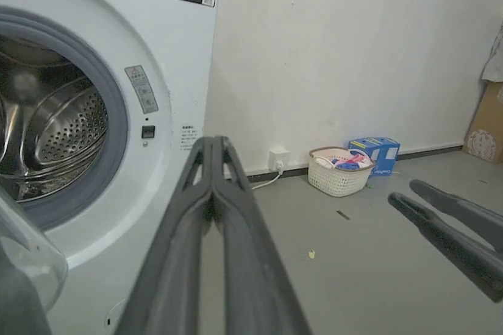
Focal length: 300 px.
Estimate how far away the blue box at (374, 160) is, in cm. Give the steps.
True size ≈ 20.0 cm
Edge pixels: (374, 137), (374, 175)
Size in the image = 175 - 137 = 38 px
Depth = focal length × true size / size in the image = 300 × 20.0 / 38 = 157.9 cm
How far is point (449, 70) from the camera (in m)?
1.765
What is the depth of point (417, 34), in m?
1.510
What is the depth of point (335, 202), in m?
1.287
